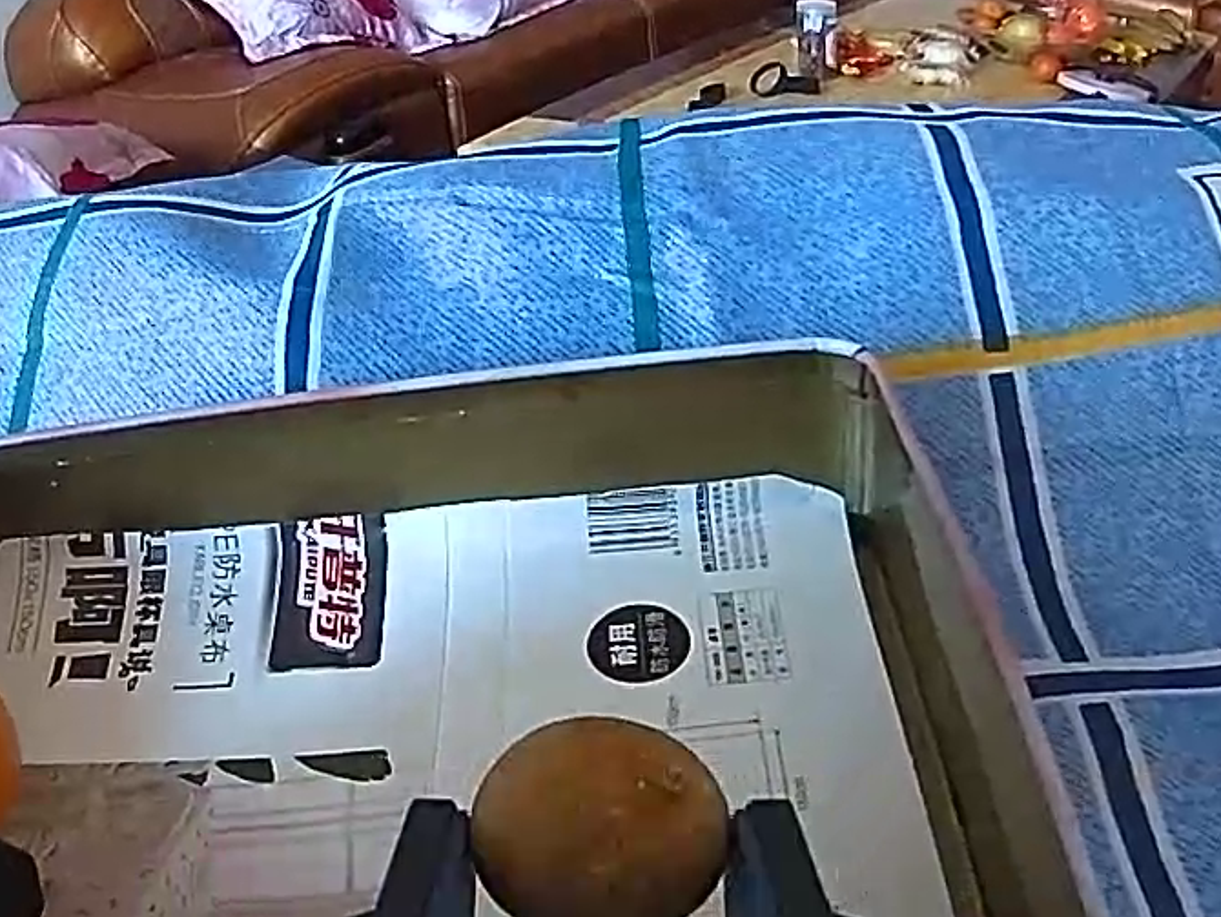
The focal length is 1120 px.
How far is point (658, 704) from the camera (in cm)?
20.0
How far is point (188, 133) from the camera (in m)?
1.735
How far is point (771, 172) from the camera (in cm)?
25.7
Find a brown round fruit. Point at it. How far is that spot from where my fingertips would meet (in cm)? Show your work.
Where the fingertips would meet: pixel (597, 851), depth ~ 12.9 cm
Brown round fruit: pixel (600, 830), depth ~ 11.3 cm
Forward = object depth - fingertip depth = 11.3 - 12.9 = -1.6 cm
Right of the fingertips ~ 0.0 cm
Down from the fingertips ~ -0.7 cm
Total distance = sqrt(forward**2 + right**2 + down**2) = sqrt((-1.6)**2 + 0.0**2 + (-0.7)**2) = 1.7 cm
